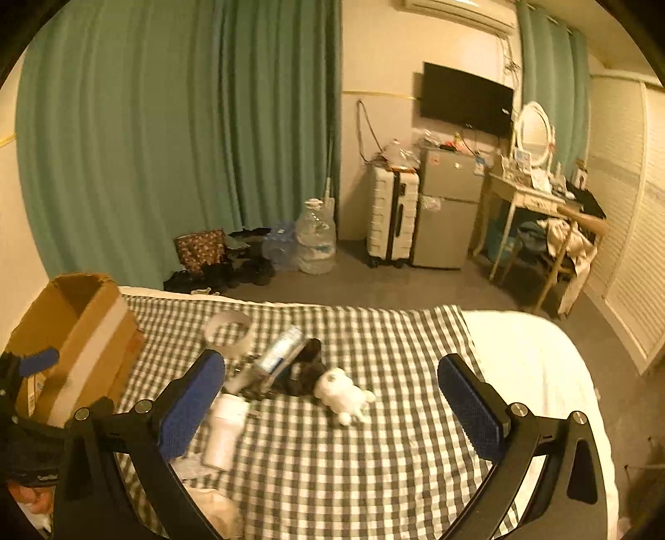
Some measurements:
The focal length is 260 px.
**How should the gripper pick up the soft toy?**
Squeeze gently around its body.

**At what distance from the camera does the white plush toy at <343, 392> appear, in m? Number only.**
0.278

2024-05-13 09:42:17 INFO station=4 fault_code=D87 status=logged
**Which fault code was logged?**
Fault code D87

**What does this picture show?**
A bedroom seen past a gripper's two jaws, with a checked cloth and various items on the bed, and green curtains, a suitcase and a small fridge behind.

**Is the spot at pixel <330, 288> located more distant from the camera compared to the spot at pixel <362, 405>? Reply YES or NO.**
YES

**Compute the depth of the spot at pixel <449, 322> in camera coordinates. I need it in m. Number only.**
0.384

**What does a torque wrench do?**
It tightens a bolt or nut to a chosen torque.

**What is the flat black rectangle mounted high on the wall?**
It is a wall-mounted television.

